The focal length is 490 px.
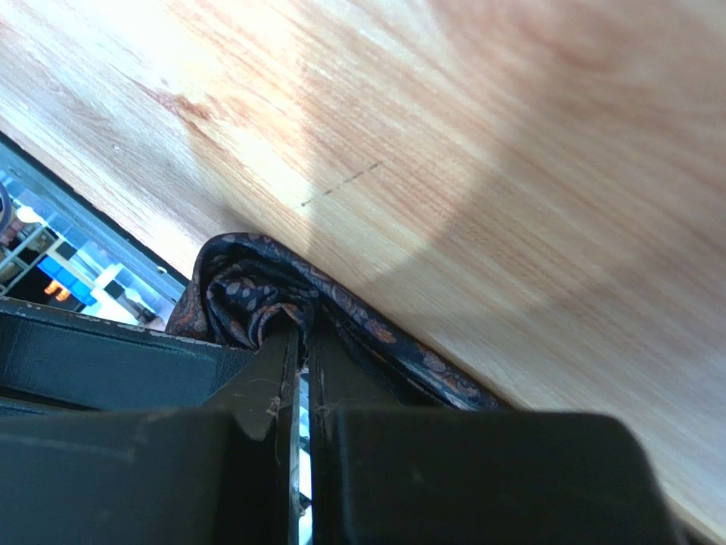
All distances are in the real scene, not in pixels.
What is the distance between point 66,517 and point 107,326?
0.330 ft

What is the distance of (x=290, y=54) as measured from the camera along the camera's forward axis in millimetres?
62

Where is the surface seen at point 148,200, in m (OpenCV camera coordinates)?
(-0.083, -0.028, 0.180)

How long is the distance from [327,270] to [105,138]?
88mm

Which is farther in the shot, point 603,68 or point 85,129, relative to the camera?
point 85,129

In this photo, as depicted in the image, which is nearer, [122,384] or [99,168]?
[122,384]

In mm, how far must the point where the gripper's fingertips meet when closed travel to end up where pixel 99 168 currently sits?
116

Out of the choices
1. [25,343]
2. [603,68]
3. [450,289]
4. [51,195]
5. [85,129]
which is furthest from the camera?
[51,195]

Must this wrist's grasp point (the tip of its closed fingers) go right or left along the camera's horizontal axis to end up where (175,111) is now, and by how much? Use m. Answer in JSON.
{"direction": "left", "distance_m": 0.022}

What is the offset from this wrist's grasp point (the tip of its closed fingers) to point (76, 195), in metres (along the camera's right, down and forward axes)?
(-0.169, -0.067, 0.149)

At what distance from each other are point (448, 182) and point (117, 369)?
0.096 m

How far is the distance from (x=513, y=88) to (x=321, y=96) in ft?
0.090

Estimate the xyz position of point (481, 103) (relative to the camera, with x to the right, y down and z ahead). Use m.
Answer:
(0.012, -0.017, 0.051)

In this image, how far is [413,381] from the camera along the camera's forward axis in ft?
0.404

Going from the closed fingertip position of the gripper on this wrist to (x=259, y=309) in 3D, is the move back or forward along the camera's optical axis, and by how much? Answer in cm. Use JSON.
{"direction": "back", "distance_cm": 2.0}

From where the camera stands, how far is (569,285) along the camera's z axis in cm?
6.7

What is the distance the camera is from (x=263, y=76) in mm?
69

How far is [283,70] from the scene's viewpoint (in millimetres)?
65

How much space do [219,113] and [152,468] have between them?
71 millimetres

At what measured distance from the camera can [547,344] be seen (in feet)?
0.272

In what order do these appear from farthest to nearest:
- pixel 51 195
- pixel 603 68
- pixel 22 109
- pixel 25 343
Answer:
pixel 51 195, pixel 22 109, pixel 25 343, pixel 603 68

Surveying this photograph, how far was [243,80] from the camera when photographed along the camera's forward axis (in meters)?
0.073

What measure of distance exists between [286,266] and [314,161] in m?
0.050

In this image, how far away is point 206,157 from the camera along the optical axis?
108mm

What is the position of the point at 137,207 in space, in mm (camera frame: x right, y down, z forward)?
(-99, -29, 204)

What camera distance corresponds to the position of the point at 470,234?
0.071 meters

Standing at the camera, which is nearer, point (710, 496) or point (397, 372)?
point (710, 496)
